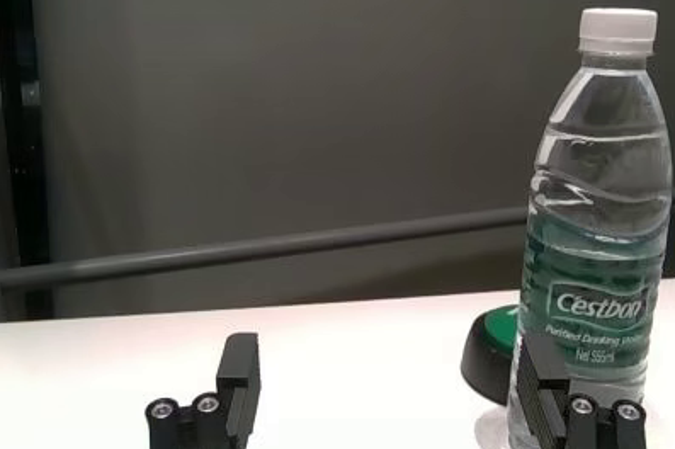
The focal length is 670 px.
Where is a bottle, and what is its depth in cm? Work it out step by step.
Position in the image: (601, 182)
Edge pixels: (527, 230), (666, 245)
Apparent span = sqrt((666 - 527)^2 + (245 - 230)^2) = 140 px
Physical span: about 6.1 cm
Depth = focal length * physical span / apparent span = 670 * 6.1 / 140 = 29.2 cm
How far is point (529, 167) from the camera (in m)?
1.112
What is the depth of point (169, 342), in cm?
45.2
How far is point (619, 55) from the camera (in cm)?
28.9
